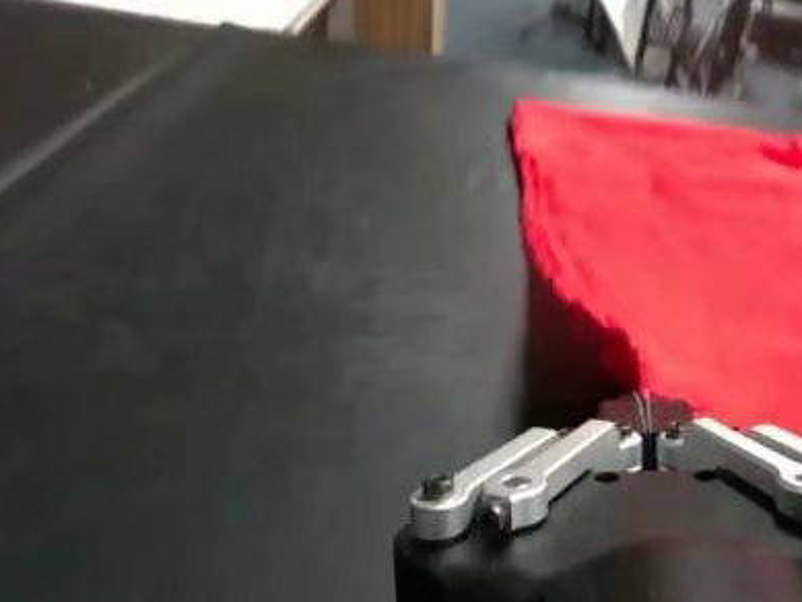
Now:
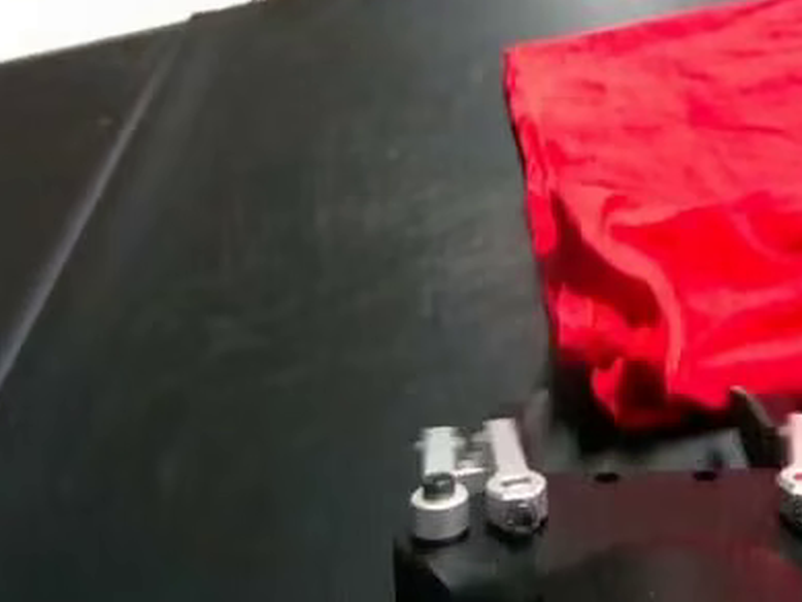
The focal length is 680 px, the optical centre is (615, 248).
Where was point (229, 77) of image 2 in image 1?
[234, 91]
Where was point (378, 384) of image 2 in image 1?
[264, 454]
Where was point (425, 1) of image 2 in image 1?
[448, 92]
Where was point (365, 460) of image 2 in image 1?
[218, 537]
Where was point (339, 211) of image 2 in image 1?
[291, 258]
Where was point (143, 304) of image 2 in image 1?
[44, 282]
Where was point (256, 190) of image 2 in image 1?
[215, 208]
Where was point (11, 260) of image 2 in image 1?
out of view
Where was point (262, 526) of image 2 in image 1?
[67, 580]
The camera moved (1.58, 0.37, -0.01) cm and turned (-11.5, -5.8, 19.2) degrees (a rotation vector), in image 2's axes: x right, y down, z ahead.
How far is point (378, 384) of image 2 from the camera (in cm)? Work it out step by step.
Match in image 1: (264, 454)
Lens distortion: small
Without the rotation = (264, 454) rotated by (11.5, 5.8, -19.2) degrees = (418, 391)
Parallax in x = 418 − 378 = 40 px
Pixels from centre = 418 − 615 = -197 px
Depth = (focal length × move right − pixels from centre × move ahead) / parallax = (680 × 1.58 − (-197) × (-0.01)) / 40 = (1074.4 − 1.97) / 40 = 1072.43 / 40 = 26.8 cm
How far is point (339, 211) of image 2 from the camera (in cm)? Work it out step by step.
Match in image 1: (291, 258)
Lens distortion: small
Without the rotation = (291, 258) rotated by (11.5, 5.8, -19.2) degrees = (368, 217)
Parallax in x = 368 − 339 = 29 px
Pixels from centre = 368 − 615 = -247 px
Depth = (focal length × move right − pixels from centre × move ahead) / parallax = (680 × 1.58 − (-247) × (-0.01)) / 29 = (1074.4 − 2.47) / 29 = 1071.93 / 29 = 37.0 cm
